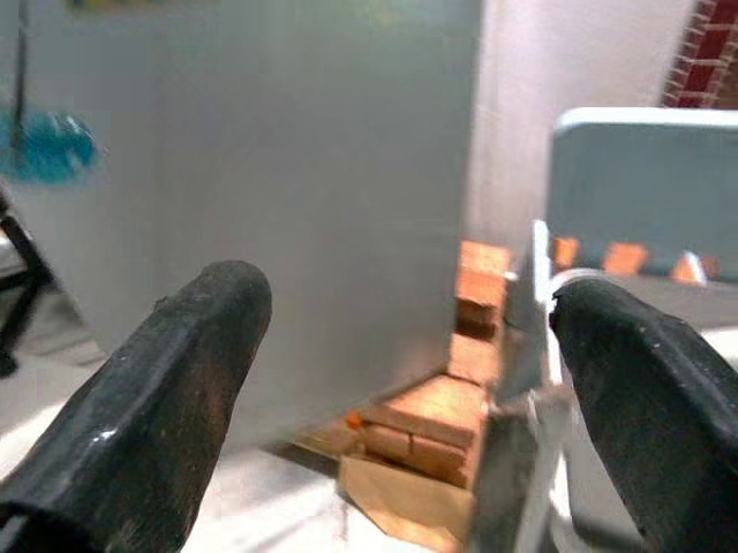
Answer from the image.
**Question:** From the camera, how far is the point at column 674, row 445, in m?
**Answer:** 0.065 m, roughly.

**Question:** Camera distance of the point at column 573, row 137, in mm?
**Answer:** Its depth is about 525 mm.

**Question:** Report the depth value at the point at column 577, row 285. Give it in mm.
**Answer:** Roughly 95 mm from the viewpoint.

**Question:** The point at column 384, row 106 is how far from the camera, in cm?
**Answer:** That's 43.9 cm.

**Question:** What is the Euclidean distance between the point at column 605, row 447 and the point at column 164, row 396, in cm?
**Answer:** Around 7.5 cm, point to point.

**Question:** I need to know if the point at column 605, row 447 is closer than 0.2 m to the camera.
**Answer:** yes

